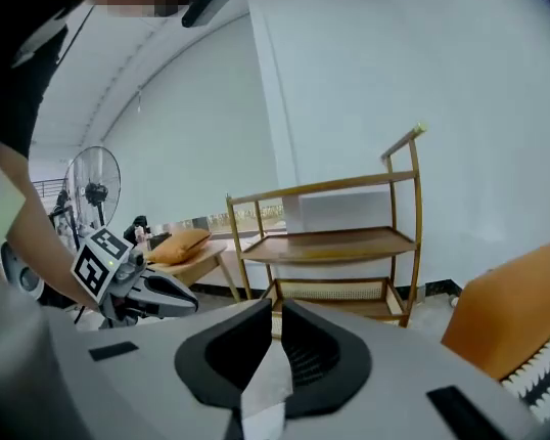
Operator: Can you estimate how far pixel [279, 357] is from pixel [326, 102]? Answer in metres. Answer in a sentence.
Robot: Going straight from pixel [326, 102] to pixel [279, 357] covers 1.161 m.
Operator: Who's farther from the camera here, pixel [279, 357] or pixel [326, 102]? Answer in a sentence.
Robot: Checking pixel [279, 357] against pixel [326, 102], the farther from the camera turns out to be pixel [326, 102].
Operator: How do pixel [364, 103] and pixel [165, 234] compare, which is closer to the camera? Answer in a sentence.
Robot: Pixel [364, 103] and pixel [165, 234] differ in depth, and the closer of them is pixel [364, 103].
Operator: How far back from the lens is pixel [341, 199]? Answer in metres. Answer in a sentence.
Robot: Measured from the camera, pixel [341, 199] is 0.674 m away.
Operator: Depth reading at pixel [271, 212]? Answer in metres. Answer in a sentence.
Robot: The depth of pixel [271, 212] is 0.890 m.
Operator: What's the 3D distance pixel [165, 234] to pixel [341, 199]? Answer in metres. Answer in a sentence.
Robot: From pixel [165, 234] to pixel [341, 199] it is 1.158 m.
